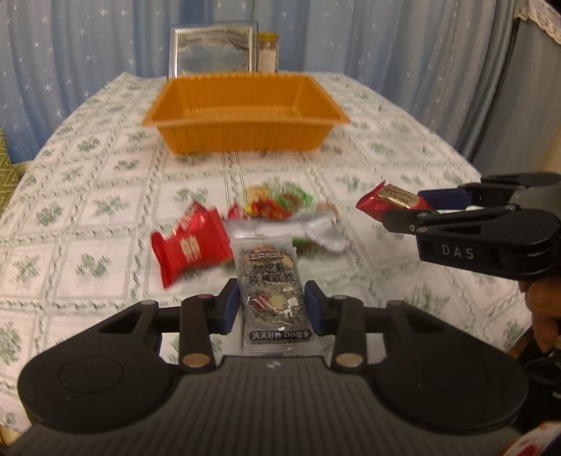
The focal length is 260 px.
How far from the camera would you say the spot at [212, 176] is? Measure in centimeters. 31.0 centimetres.
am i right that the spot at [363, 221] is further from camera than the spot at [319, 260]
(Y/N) Y.
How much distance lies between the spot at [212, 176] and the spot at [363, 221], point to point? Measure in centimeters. 18.4 centimetres.
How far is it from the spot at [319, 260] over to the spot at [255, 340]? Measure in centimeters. 11.9 centimetres.
